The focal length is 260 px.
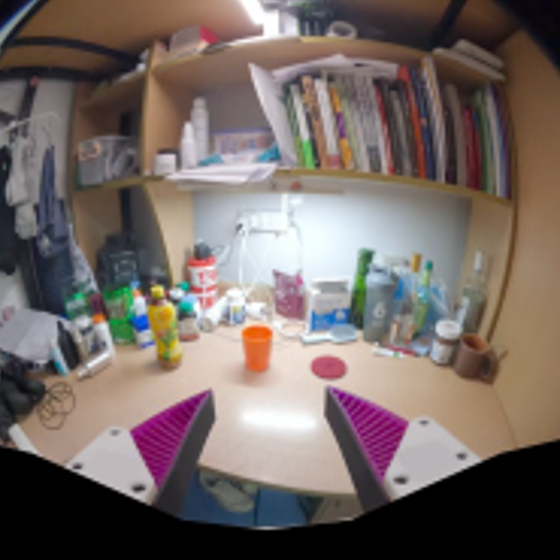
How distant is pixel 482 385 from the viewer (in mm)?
506

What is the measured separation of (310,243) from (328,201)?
17.4 cm

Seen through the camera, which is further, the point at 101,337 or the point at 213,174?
the point at 101,337

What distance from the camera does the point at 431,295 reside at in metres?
0.713

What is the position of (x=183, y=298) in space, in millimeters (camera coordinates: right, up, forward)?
(-310, -57, 808)

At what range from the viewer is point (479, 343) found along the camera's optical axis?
0.567 m

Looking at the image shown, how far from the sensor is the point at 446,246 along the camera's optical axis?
0.871m

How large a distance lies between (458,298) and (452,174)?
0.502 meters

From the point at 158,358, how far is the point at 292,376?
333mm

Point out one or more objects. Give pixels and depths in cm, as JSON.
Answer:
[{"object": "white pitcher", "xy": [379, 307], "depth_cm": 69.6}, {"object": "pink coaster", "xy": [328, 367], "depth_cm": 63.4}, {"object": "orange cup", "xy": [258, 346], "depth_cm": 59.1}, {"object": "light desk", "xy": [267, 413], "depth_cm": 49.3}, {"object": "yellow bottle", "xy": [164, 328], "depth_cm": 55.7}, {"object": "red-capped jar", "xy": [204, 273], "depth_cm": 86.5}]

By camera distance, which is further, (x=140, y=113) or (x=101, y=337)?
(x=140, y=113)

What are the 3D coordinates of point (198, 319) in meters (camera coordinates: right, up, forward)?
(-0.252, -0.121, 0.785)

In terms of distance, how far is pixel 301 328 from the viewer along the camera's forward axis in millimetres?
823

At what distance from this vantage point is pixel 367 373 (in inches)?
24.07

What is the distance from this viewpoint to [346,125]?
53.6 centimetres

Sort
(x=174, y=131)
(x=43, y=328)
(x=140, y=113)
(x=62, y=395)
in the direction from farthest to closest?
(x=140, y=113)
(x=174, y=131)
(x=43, y=328)
(x=62, y=395)

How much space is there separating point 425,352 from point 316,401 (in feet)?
1.234

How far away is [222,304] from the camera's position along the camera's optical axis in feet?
2.828
